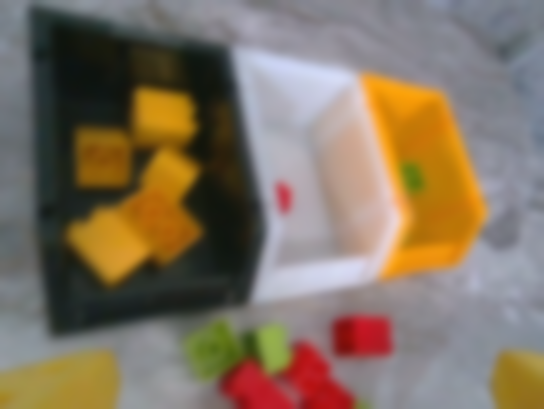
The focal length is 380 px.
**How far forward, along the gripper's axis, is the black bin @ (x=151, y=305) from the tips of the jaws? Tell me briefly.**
Around 117 millimetres forward.

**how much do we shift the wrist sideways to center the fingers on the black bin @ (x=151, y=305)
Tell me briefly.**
93 millimetres to the left.

